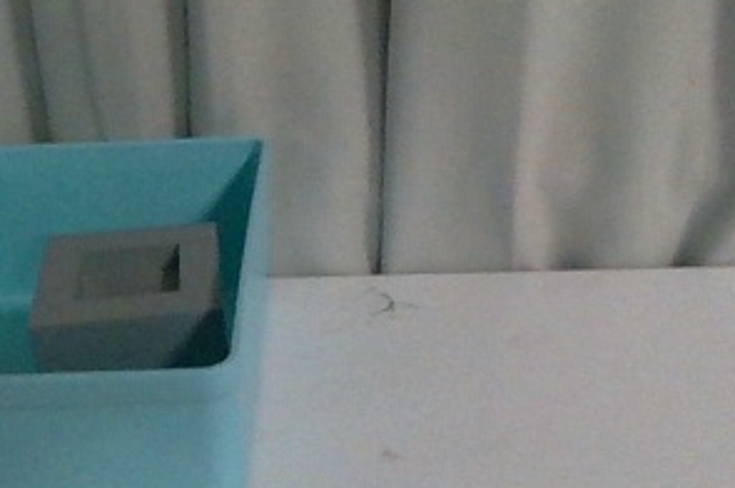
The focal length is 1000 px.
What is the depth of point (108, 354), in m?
0.46
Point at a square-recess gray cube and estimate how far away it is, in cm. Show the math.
Position in the image: (128, 297)
Opposite edges: (34, 308), (220, 293)
Apparent size = √((220 - 34)² + (308 - 293)²) = 187 px
True size ≈ 8.7 cm
Distance = focal length · true size / apparent size = 1000 · 8.7 / 187 = 46.5 cm
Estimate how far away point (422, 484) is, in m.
0.47
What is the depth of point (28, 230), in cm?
59.9
